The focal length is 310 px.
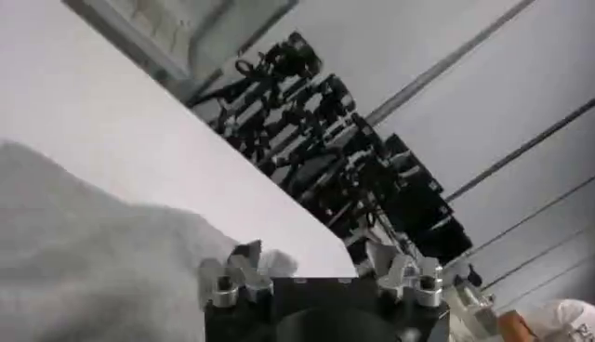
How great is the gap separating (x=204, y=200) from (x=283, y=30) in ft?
4.218

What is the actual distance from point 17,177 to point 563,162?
12.444 ft

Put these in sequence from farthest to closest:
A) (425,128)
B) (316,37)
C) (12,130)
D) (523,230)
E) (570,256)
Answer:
(570,256)
(523,230)
(425,128)
(316,37)
(12,130)

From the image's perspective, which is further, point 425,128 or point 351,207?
point 425,128

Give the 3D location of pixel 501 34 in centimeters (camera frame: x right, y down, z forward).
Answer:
(124.5, -86.0, 186.3)

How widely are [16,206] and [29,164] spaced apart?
1.69 inches

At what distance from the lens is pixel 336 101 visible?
1273 mm

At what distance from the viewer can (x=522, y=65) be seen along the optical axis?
6.757 feet

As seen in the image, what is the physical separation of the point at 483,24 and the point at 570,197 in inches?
100.84

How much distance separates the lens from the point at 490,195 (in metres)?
2.881

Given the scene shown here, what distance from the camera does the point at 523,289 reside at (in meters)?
4.297

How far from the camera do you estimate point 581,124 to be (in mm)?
2595

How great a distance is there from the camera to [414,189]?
1.752 metres

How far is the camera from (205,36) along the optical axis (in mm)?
1105

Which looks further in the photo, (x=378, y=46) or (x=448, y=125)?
(x=448, y=125)

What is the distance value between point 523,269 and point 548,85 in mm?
2754

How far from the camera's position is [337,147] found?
1489 millimetres

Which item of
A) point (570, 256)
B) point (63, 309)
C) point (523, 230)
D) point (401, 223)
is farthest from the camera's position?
point (570, 256)

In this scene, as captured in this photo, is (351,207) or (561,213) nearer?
(351,207)

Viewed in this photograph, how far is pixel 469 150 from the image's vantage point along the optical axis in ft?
8.009

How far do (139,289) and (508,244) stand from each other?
4146 mm

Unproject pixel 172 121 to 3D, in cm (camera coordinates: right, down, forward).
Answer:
(-19.7, -8.4, 47.9)

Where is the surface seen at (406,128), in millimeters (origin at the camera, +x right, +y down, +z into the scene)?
(746, -320, 2111)
